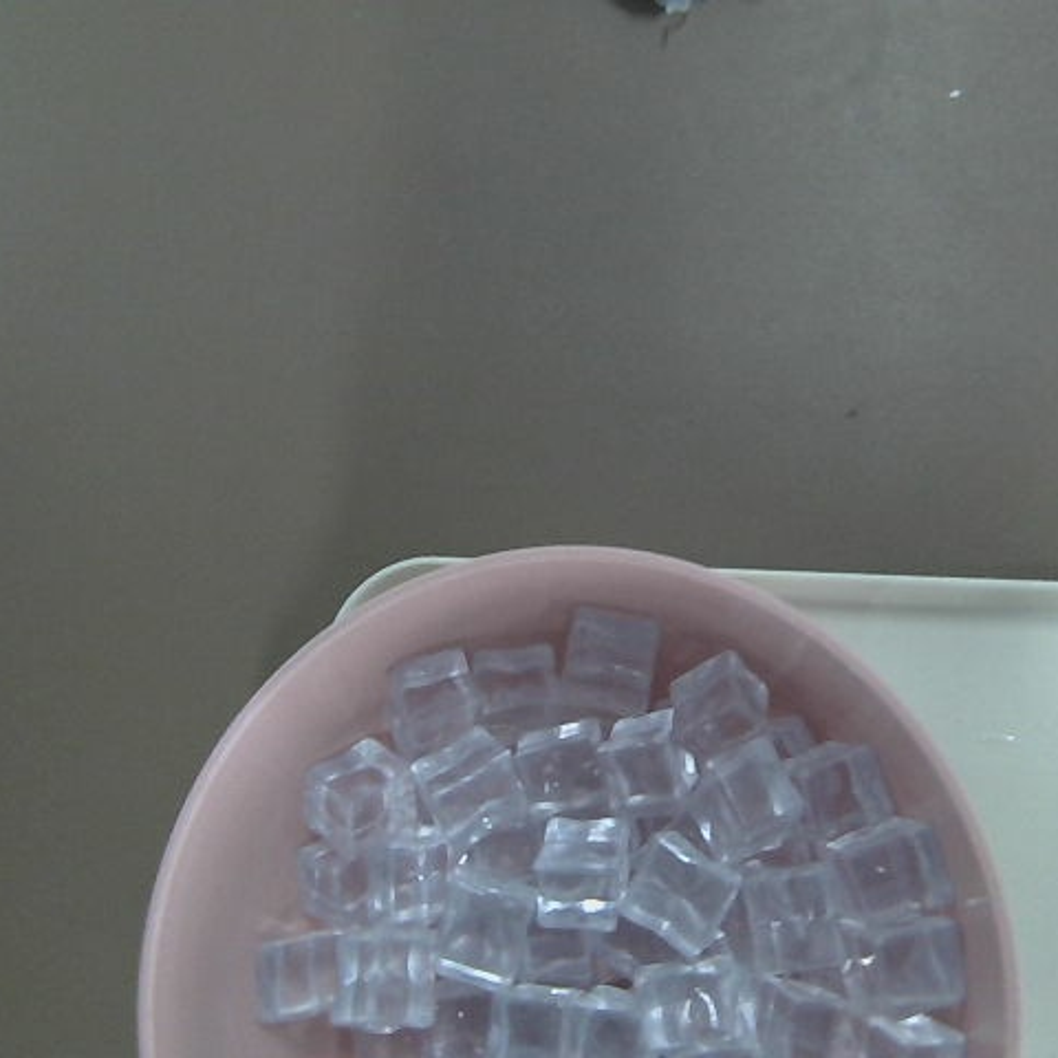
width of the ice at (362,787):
0.03 metres
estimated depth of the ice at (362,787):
0.28 metres
